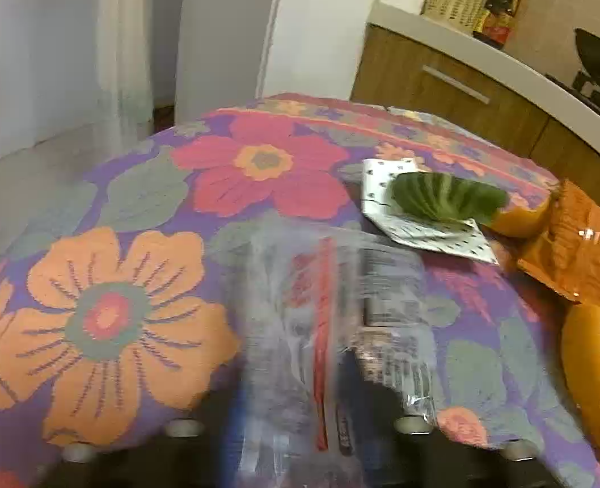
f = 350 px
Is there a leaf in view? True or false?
True.
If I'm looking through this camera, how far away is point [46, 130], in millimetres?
About 1402 mm.
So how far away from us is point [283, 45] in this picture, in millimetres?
About 520 mm.
